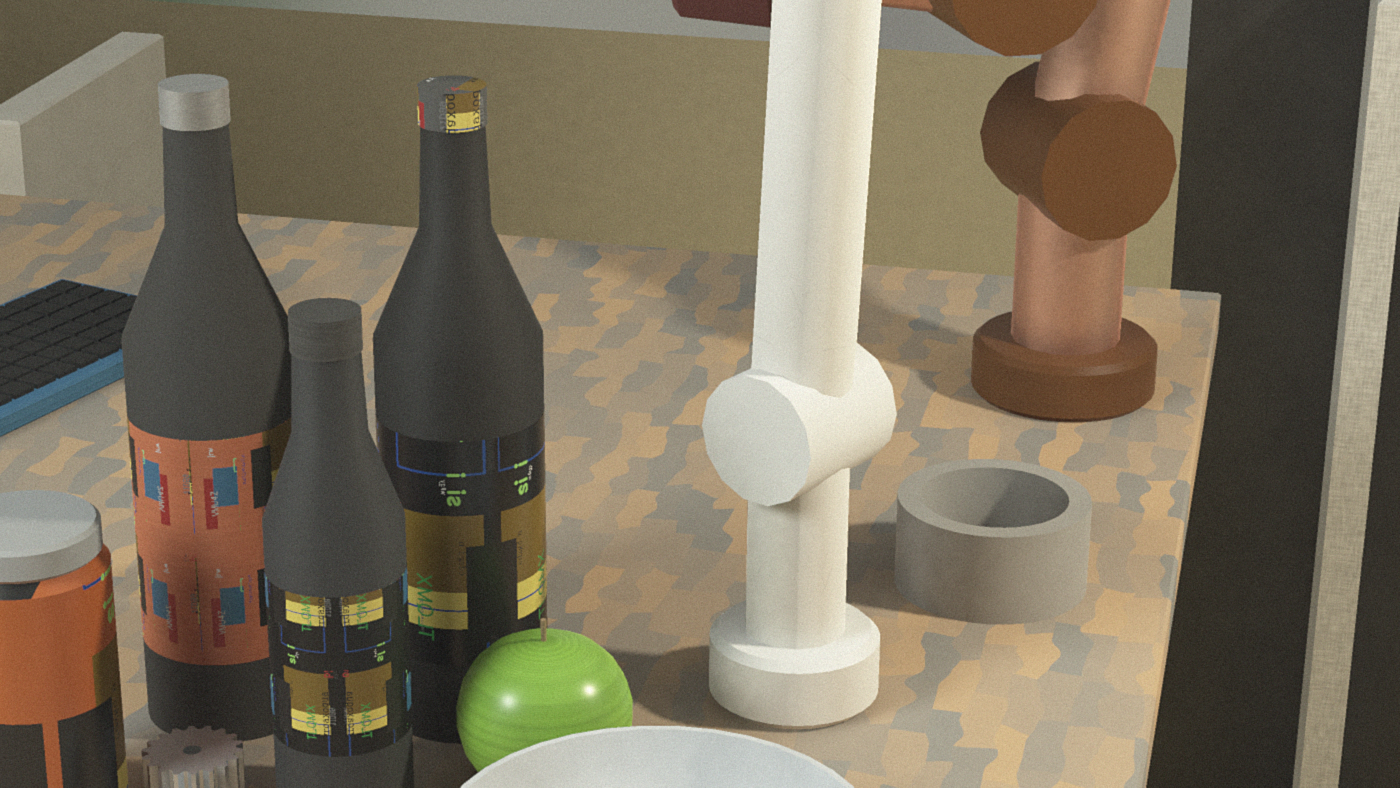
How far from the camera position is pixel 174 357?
1218 millimetres

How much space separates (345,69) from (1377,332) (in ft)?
11.899

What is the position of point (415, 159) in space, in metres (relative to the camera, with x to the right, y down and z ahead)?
(-0.508, -0.419, 5.018)

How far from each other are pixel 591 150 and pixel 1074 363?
3.483 metres

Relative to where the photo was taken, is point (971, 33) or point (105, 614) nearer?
point (105, 614)

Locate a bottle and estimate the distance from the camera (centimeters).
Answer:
(461, 415), 122.7 centimeters

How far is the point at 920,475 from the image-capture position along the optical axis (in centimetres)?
145.8

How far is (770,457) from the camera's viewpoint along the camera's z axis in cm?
125.7

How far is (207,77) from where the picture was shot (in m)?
1.218

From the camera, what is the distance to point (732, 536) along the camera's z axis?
150.1cm

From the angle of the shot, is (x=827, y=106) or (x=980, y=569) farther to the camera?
(x=980, y=569)

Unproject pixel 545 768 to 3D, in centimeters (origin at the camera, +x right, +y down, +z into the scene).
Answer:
(-6.4, 15.6, 116.8)

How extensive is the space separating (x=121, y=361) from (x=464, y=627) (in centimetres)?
51.4

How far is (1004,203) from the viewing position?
4809 millimetres

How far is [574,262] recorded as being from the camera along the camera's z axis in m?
1.913

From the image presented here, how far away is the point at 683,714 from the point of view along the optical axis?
131.5 cm

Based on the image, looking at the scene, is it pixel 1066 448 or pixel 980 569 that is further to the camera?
pixel 1066 448

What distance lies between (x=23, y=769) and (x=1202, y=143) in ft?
5.224
